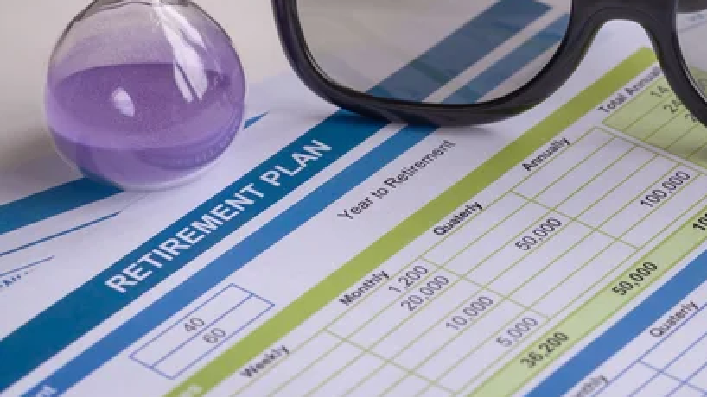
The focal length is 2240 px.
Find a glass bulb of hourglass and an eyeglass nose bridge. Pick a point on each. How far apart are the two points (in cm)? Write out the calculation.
Glass bulb of hourglass: at (144, 88), depth: about 40.7 cm
Eyeglass nose bridge: at (631, 6), depth: about 43.0 cm
Offset across the image: about 9.1 cm
Depth offset = 43.0 - 40.7 = 2.3 cm
Distance = sqrt(offset across the image^2 + depth offset^2) = sqrt(9.1^2 + 2.3^2) = 9.4 cm
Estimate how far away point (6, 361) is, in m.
0.382
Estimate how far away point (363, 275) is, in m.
0.401
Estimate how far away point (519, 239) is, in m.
0.410
